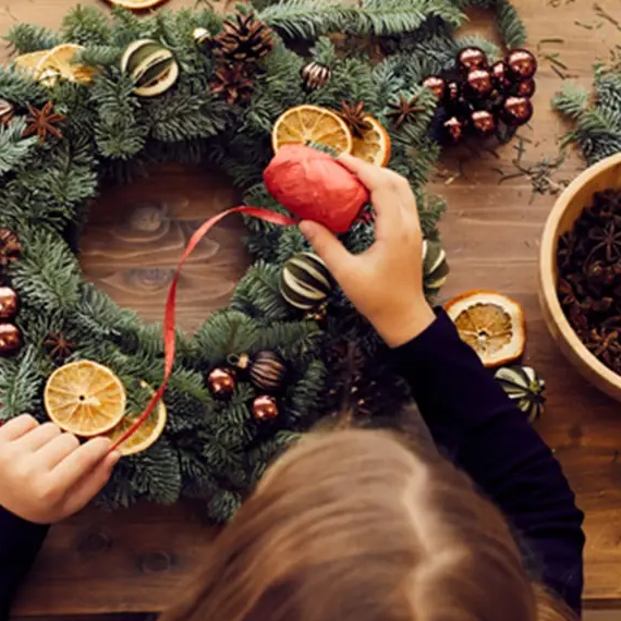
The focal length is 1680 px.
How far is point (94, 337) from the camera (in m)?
1.197
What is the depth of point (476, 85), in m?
1.251
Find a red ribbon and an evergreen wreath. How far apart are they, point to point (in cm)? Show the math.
Red ribbon: pixel (174, 300), depth ≈ 124.4 cm
Evergreen wreath: pixel (120, 147), depth ≈ 121.9 cm
Offset across the image ≈ 11.8 cm
Depth offset = 124.4 − 121.9 = 2.5 cm
Straight-line distance = √(offset across the image² + depth offset²) = √(11.8² + 2.5²) = 12.1 cm
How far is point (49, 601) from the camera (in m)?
1.187
